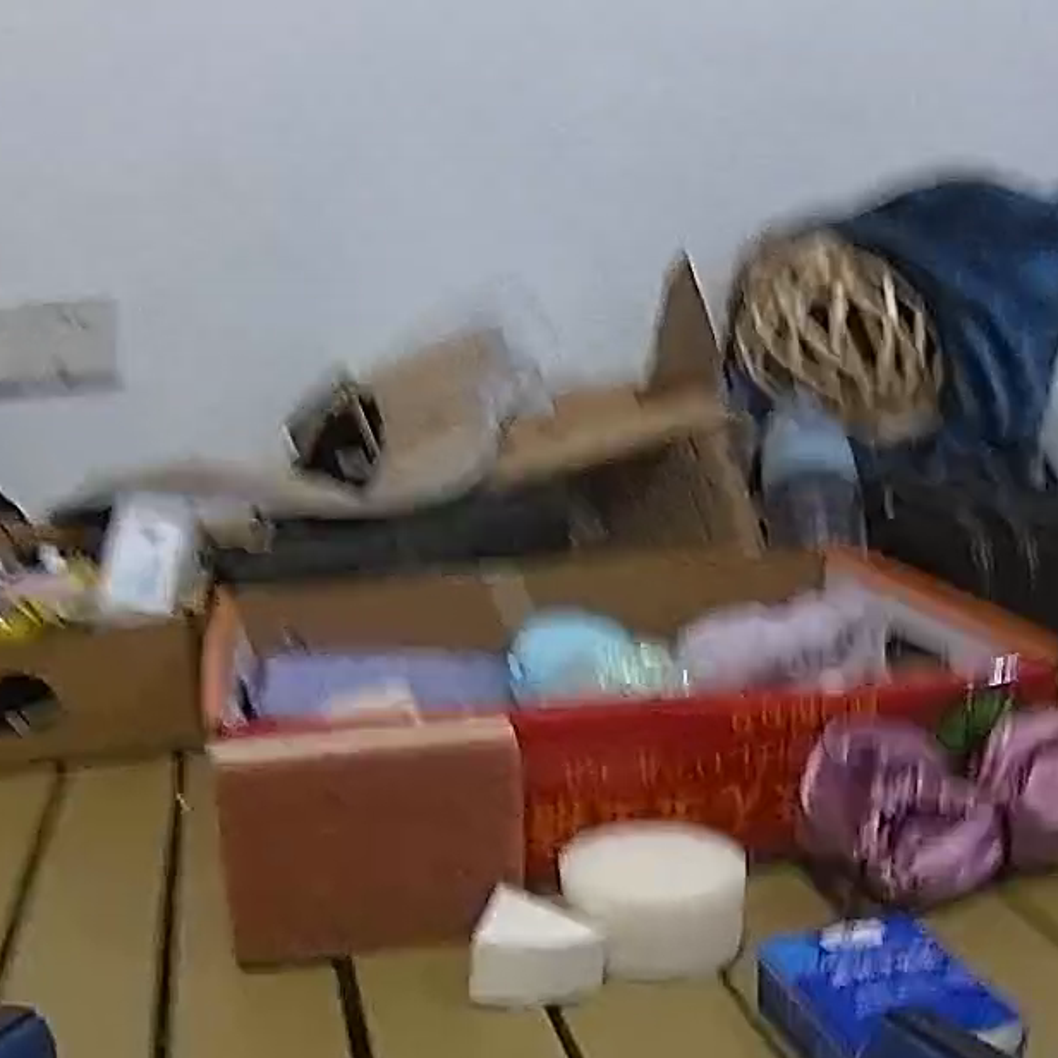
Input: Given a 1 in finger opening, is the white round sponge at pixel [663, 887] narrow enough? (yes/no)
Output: No.
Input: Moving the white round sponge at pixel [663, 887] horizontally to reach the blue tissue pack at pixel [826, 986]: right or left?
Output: Right.
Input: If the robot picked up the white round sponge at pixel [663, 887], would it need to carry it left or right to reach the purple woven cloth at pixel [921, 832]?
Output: Right.
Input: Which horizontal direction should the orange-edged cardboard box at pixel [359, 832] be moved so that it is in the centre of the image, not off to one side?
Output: Right.
